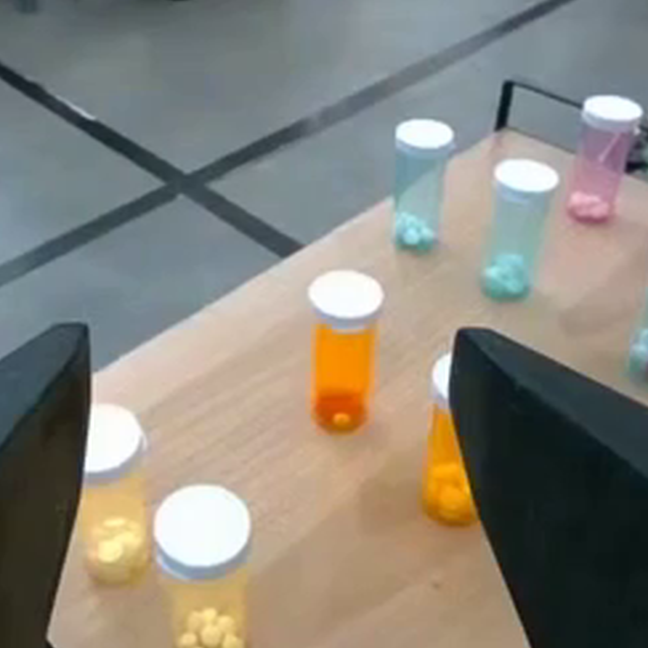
To make the white cap at (200, 527) bump the pink bottle at (609, 110) by a sideways shove, should the shove go rightward or leftward, as the camera sees it? Answer: rightward
If you spun the picture half a turn, which of the pink bottle at (609, 110) or the white cap at (200, 527) would sit higher in the frame? Answer: the white cap
Which side of the white cap at (200, 527) is the midpoint between the white cap at (200, 527) and the pink bottle at (609, 110), right or left? Answer: right
